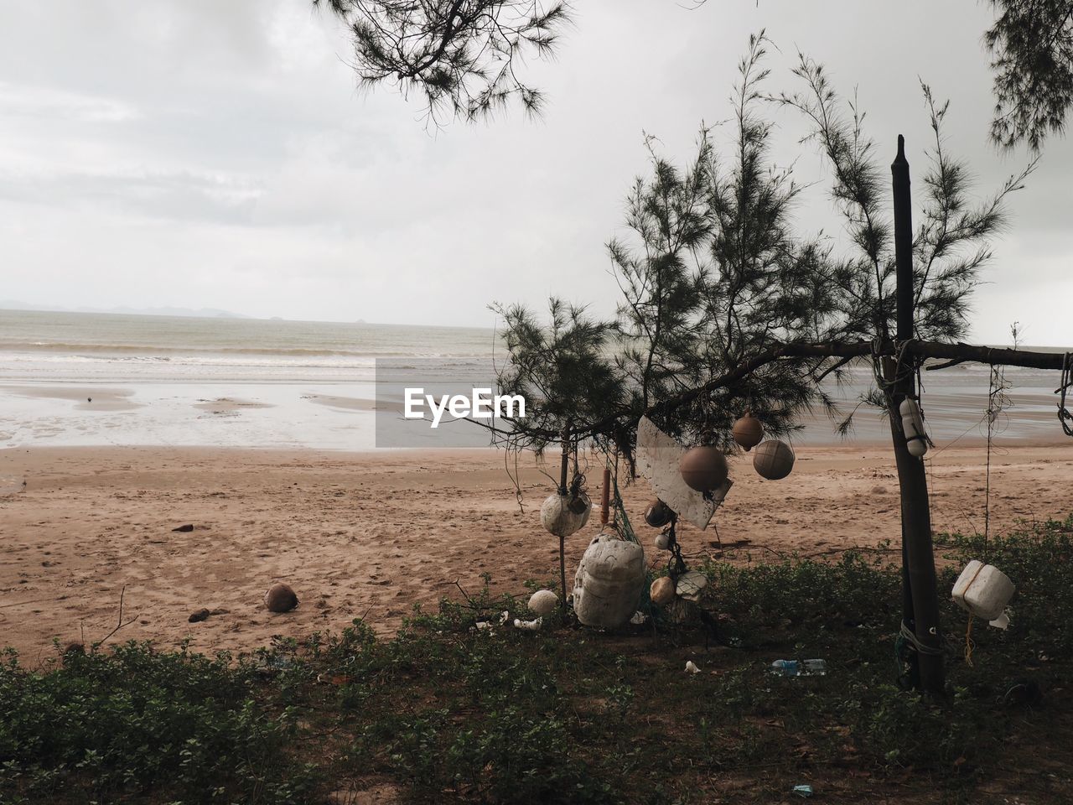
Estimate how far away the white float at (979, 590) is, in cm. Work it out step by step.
Endpoints: (958, 576), (1007, 608)
Actual span: about 25.5 cm
Apparent span = sqrt((1007 - 958)^2 + (608 - 576)^2) = 59 px
Focal length: about 780 px
Distance = focal length * actual span / apparent span = 780 * 25.5 / 59 = 337.1 cm
